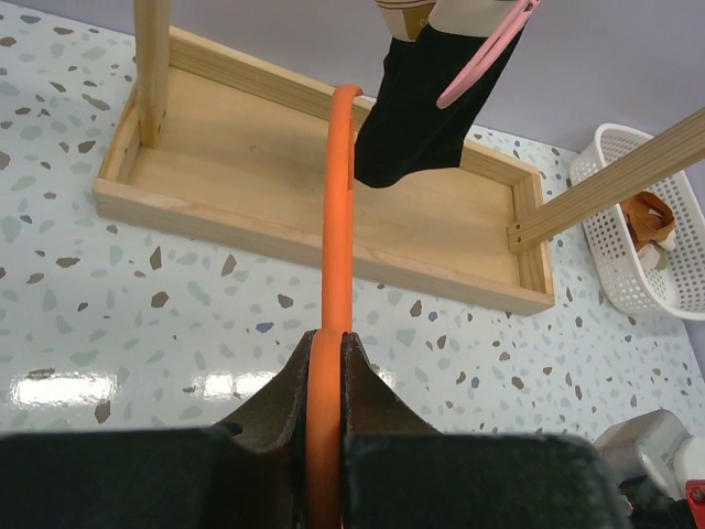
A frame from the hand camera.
In camera coordinates, the spot at (593,392) has a depth of 25 inches.
Of the spot at (161,223) and the spot at (544,280), the one nearer the lens is the spot at (161,223).
From the camera's viewpoint, the farther of the spot at (109,481) and the spot at (54,386) is the spot at (54,386).
The distance of the spot at (109,481) from the spot at (54,386) is about 17 inches.
The estimated distance from the spot at (380,196) to the spot at (161,223) is 11 inches.
Of the spot at (551,194) and the spot at (380,196), the one with the larger depth is the spot at (551,194).
